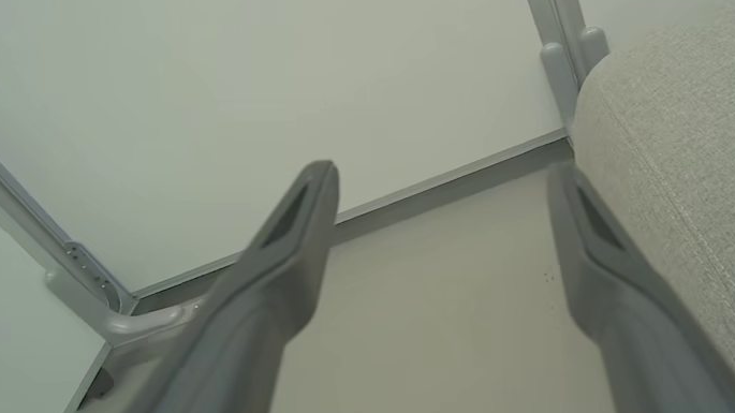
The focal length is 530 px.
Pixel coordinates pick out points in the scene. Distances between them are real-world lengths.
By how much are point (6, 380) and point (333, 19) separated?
73.5cm

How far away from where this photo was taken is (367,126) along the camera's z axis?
91.3 centimetres

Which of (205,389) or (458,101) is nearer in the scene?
(205,389)

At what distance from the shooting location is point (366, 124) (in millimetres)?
913

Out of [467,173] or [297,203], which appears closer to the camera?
[297,203]

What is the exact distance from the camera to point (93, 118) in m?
0.934

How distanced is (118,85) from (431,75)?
523 mm

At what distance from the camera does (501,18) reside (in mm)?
790

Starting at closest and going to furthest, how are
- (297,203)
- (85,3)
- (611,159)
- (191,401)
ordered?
1. (191,401)
2. (297,203)
3. (611,159)
4. (85,3)

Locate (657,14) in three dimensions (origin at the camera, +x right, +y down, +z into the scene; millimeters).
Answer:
(458, -301, 756)

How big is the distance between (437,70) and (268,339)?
813 millimetres

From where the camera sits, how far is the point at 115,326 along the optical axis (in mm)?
1031

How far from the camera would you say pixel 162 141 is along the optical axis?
95.3 cm

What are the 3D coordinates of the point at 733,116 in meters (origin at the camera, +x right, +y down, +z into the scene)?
(0.247, -0.059, 0.325)

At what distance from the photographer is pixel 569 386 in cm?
63.1

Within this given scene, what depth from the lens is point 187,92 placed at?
896 mm

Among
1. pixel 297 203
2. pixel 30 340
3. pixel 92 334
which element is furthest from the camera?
pixel 92 334

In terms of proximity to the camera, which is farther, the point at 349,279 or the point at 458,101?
the point at 349,279

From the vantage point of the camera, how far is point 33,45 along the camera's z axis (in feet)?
2.824

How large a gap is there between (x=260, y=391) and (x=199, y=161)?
3.107 feet

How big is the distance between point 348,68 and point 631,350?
0.824 metres

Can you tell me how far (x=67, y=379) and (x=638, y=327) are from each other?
1.067 meters

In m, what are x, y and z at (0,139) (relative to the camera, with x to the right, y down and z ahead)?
(-0.645, -0.119, 0.968)
